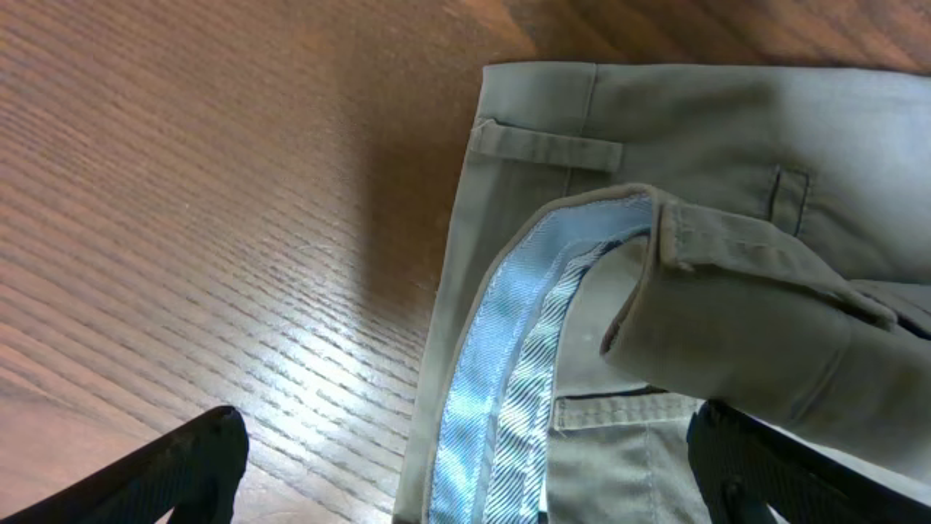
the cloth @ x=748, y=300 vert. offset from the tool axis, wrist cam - up: 2.4 centimeters
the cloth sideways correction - right: 5.7 centimeters
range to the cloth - 9.5 centimeters
